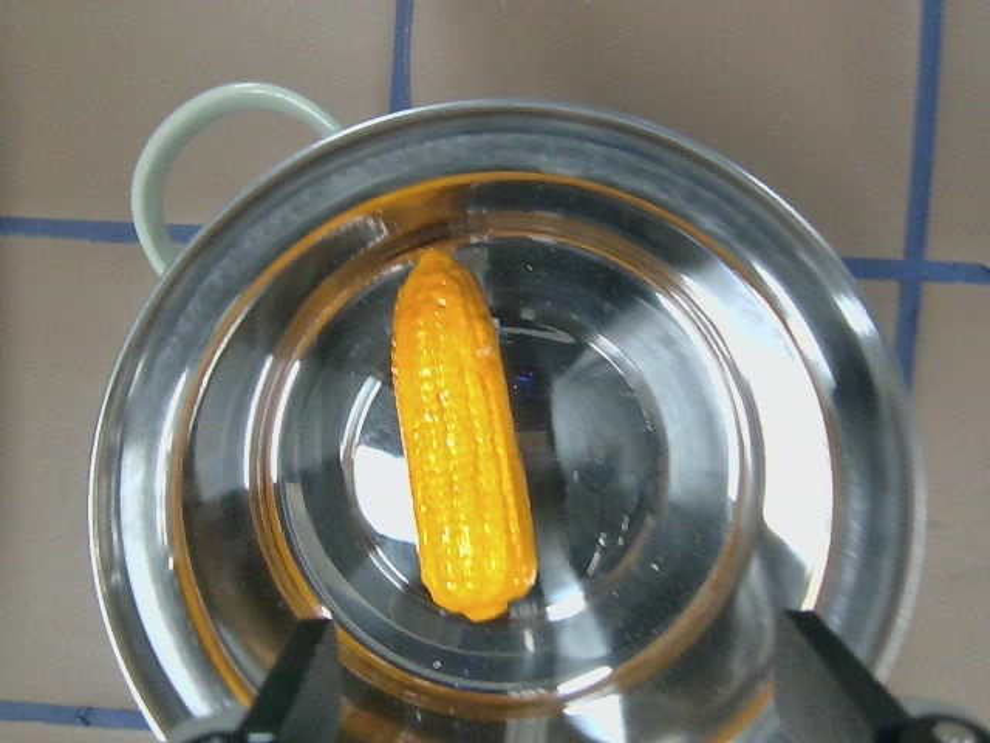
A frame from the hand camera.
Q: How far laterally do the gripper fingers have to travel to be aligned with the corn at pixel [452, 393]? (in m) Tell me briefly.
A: About 0.029 m to the left, I think.
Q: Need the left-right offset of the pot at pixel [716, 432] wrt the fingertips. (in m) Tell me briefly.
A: Probably 0.075 m to the right.
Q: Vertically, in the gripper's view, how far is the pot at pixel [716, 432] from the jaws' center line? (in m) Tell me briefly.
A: Moving 0.019 m up aligns it.
